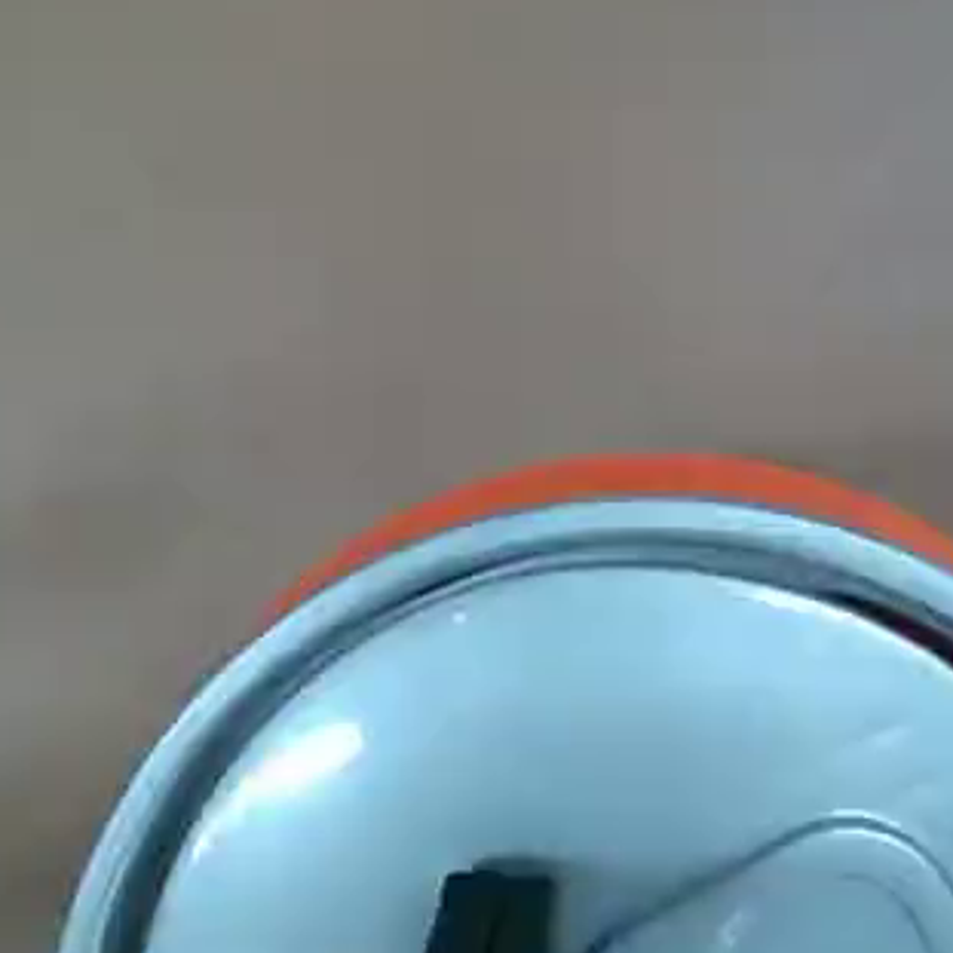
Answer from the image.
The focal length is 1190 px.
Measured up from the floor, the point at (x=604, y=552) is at 20.4 cm.
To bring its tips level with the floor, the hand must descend 20.6 cm.
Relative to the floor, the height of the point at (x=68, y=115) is 0.0 cm.
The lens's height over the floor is 36.0 cm.
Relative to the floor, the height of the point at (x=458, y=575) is 20.5 cm.
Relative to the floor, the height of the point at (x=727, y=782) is 20.5 cm.
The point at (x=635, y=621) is 20.5 cm above the floor.
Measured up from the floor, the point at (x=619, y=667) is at 20.5 cm.
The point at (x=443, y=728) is 20.6 cm above the floor.
